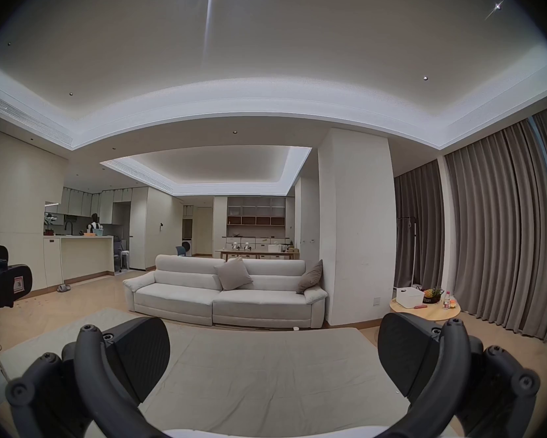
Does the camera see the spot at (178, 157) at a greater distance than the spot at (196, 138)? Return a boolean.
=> True
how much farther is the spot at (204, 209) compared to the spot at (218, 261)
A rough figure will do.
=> 3.8 meters.
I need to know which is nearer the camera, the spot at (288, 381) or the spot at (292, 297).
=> The spot at (288, 381).
